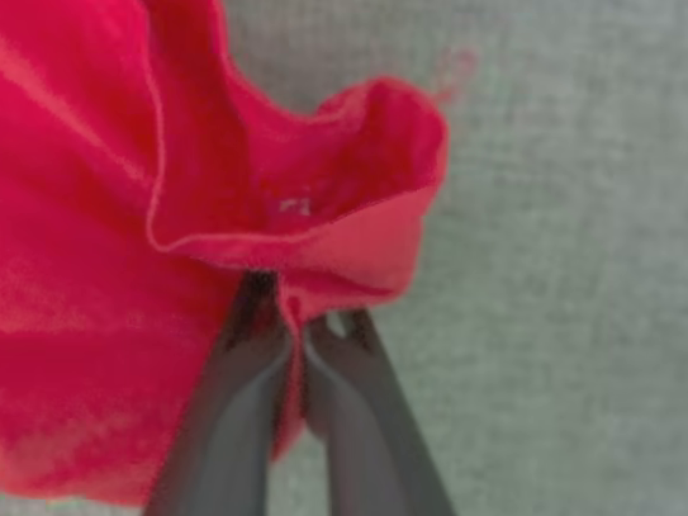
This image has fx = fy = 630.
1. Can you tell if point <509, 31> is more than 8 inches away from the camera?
No
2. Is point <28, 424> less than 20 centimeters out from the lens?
Yes
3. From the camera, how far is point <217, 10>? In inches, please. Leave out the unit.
3.5
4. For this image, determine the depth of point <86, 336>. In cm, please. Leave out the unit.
10.2
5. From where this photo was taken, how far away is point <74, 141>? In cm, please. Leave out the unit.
9.5
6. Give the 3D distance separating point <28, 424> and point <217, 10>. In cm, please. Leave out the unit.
7.5
